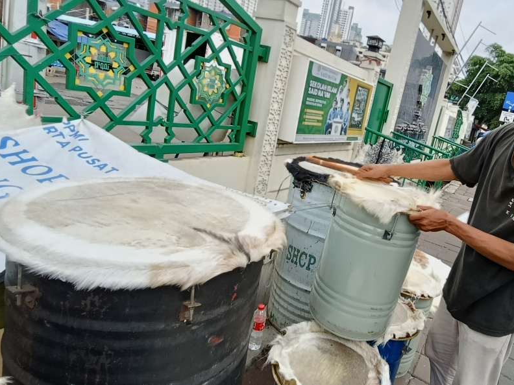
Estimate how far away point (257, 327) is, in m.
2.705
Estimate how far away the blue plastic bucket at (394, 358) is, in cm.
227.1
